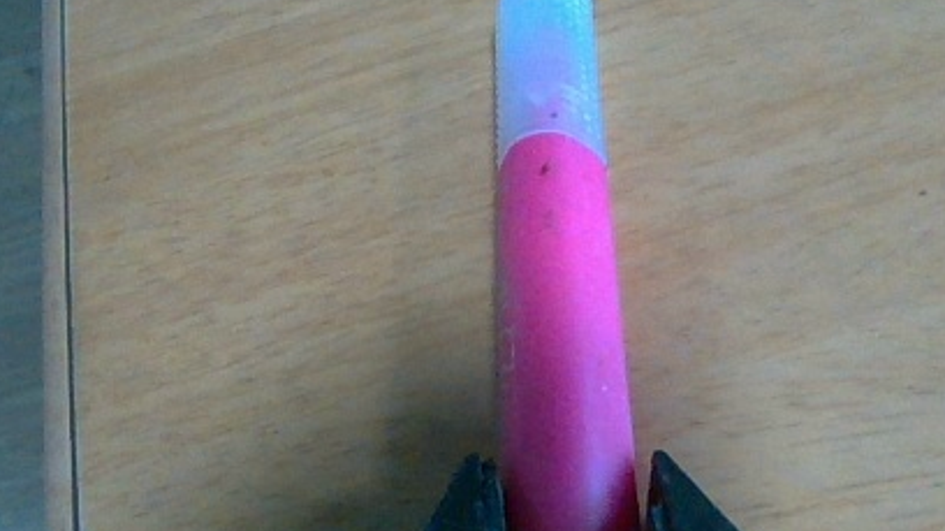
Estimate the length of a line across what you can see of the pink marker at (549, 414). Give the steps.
True span ≈ 1.4 cm
Edges: (501, 418), (628, 409)
Apparent span = √((628 - 501)² + (418 - 409)²) = 127 px
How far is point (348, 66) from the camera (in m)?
0.160
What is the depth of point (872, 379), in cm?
11.4
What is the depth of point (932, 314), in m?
0.118
